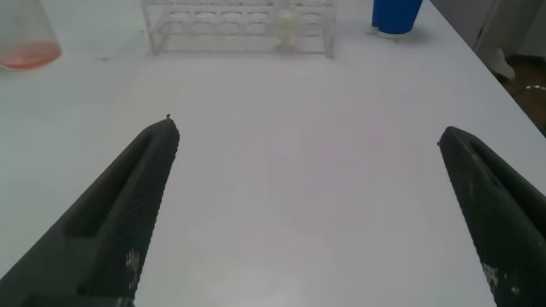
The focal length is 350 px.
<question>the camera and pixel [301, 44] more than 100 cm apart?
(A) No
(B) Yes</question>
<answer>(A)</answer>
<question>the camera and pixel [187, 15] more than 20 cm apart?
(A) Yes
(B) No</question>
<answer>(A)</answer>
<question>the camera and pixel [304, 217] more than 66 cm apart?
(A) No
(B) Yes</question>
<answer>(A)</answer>
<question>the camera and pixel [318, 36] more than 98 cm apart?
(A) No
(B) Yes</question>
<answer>(A)</answer>
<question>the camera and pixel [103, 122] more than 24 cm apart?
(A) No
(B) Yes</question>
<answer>(B)</answer>
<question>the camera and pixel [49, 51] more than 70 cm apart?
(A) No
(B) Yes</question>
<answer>(A)</answer>
